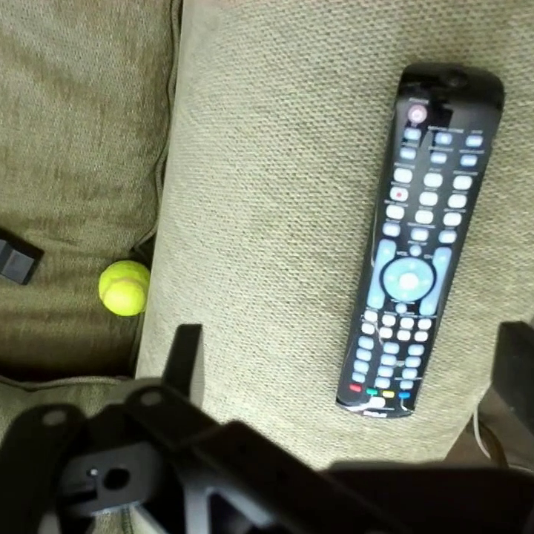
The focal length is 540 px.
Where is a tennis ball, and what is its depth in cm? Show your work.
Position in the image: (125, 277)
Edges: (124, 260), (124, 316)
Size in the image = 316 − 260 = 56 px
Actual size ≈ 6.5 cm
Distance = focal length × actual size / size in the image = 540 × 6.5 / 56 = 62.7 cm
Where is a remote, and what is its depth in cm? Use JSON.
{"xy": [449, 104], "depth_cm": 24.9}
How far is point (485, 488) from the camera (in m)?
0.090
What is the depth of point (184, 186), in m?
0.397
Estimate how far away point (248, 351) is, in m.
0.378
